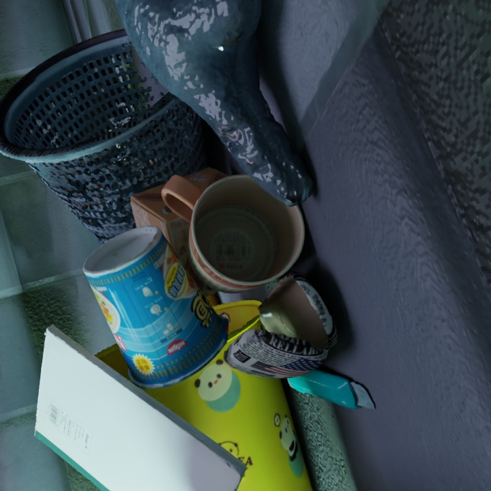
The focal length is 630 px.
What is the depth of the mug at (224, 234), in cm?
50.4
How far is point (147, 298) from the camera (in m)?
0.476
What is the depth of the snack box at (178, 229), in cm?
60.9
